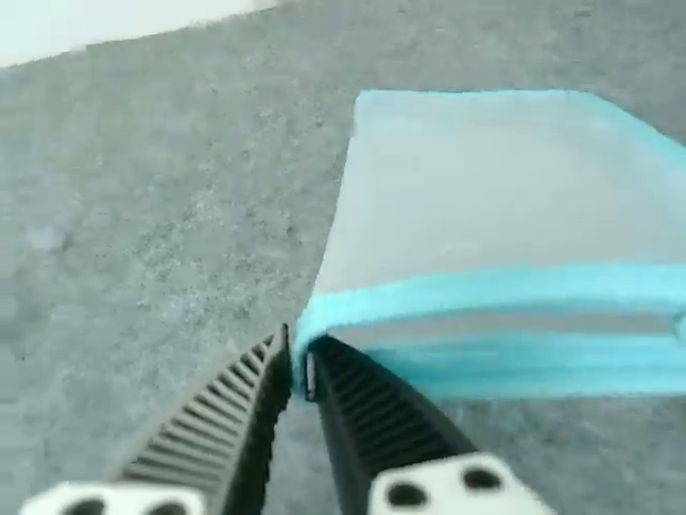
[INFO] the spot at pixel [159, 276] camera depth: 0.224 m
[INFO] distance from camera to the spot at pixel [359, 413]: 0.096 m
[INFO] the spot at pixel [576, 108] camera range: 0.237 m
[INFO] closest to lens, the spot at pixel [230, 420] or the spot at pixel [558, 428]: The spot at pixel [230, 420]
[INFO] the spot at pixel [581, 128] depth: 0.228 m
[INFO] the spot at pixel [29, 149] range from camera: 0.278 m
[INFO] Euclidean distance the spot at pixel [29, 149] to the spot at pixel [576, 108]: 0.297 m
